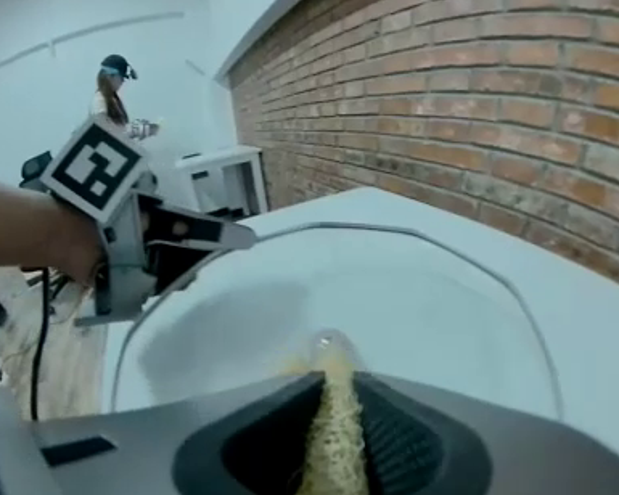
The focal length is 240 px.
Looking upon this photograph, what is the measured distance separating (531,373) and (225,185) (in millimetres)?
2684

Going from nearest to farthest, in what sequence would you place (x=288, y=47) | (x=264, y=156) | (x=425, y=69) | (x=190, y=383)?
(x=190, y=383)
(x=425, y=69)
(x=288, y=47)
(x=264, y=156)

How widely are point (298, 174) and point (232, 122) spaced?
1.412 m

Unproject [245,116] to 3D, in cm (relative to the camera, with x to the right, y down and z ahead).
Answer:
(-53.7, -105.8, 183.4)

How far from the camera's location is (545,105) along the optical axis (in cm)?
28.7

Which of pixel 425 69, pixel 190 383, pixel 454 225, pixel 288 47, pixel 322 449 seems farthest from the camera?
pixel 288 47

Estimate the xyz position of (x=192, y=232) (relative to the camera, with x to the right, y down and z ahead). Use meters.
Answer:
(-0.103, -0.013, 0.205)

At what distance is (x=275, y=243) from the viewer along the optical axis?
0.411 metres

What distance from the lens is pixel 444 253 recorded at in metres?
0.332

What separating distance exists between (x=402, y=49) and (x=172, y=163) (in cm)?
234.4

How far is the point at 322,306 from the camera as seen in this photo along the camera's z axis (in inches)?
10.68

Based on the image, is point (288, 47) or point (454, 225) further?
point (288, 47)

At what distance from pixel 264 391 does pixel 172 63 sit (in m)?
2.773

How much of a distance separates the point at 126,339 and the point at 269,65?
149.4 centimetres

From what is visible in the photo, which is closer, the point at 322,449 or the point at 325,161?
the point at 322,449

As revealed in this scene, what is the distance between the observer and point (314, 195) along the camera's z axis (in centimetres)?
120.4

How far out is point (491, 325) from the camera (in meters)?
0.208

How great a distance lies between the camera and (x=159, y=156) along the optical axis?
2137 millimetres

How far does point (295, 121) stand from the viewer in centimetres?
114.2

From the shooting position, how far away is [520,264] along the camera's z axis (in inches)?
11.07

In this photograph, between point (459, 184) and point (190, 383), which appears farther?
point (459, 184)

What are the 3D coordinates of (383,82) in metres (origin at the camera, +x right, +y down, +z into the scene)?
(0.205, -0.485, 0.611)

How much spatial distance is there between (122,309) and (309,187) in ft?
3.667
